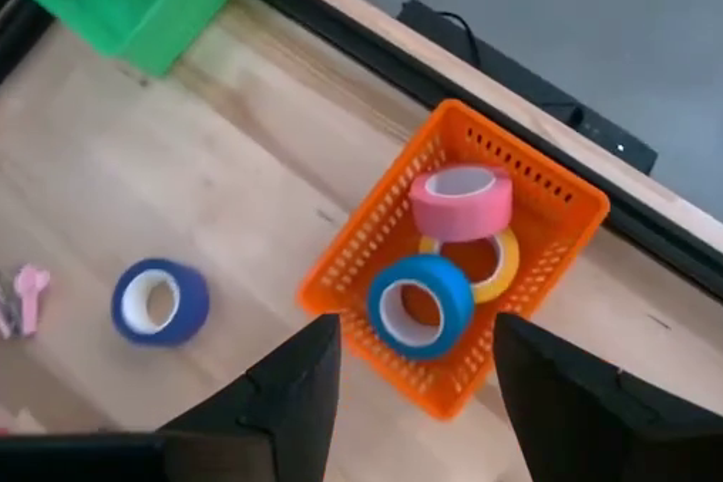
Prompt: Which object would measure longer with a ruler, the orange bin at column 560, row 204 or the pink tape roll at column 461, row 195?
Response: The orange bin

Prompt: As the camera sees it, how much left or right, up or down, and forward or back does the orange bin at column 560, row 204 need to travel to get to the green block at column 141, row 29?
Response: Left 0.279 m, up 0.134 m, forward 0.062 m

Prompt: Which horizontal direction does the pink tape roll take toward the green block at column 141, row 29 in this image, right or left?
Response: Left

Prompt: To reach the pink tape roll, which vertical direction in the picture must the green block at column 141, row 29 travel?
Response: Down

